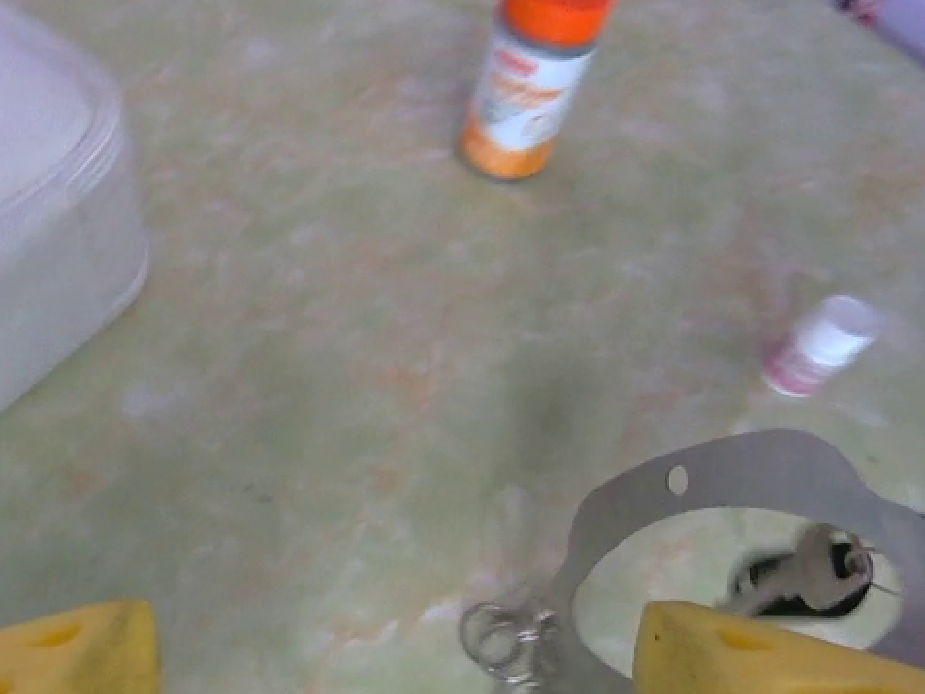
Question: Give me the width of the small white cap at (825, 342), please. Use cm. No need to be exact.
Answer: 3 cm

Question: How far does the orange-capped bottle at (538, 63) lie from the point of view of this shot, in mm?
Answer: 367 mm

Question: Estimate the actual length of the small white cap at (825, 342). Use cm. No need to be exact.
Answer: 6 cm

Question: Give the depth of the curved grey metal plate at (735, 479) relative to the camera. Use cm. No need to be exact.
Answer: 16 cm

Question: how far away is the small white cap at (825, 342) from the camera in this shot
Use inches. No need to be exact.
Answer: 14 in

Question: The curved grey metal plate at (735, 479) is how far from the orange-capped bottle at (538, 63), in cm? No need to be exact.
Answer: 27 cm

